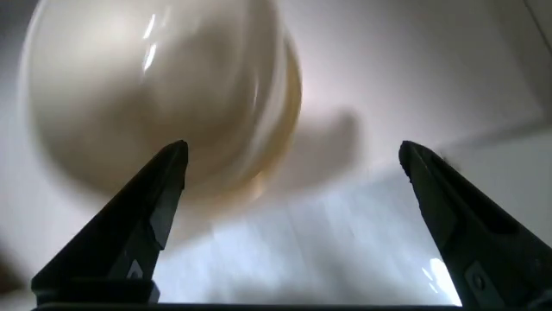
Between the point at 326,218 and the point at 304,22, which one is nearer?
the point at 304,22

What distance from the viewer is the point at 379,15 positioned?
7.82 inches

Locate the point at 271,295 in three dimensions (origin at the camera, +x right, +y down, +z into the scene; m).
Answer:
(-0.009, 0.305, 0.606)

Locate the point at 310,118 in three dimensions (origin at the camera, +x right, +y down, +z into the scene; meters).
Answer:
(0.026, -0.026, 0.209)

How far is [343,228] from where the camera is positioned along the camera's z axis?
57.5cm

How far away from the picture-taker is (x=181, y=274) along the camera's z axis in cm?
65.5

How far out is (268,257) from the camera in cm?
60.8

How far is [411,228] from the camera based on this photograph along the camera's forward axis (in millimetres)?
544

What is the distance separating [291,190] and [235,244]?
1.526 feet

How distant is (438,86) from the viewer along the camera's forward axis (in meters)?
0.187

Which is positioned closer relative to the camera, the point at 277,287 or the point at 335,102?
the point at 335,102

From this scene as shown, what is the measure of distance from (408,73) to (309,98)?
0.069 metres

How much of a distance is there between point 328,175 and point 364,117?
49mm

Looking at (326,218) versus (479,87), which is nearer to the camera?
(479,87)

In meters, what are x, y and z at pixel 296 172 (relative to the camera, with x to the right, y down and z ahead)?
(0.015, 0.013, 0.211)

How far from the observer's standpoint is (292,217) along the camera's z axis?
60.2 centimetres

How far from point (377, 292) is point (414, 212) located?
0.573 ft

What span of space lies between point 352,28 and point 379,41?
2.2cm

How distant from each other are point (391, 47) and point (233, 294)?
603 millimetres

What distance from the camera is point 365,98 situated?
0.199 meters

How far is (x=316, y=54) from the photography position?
0.209 meters
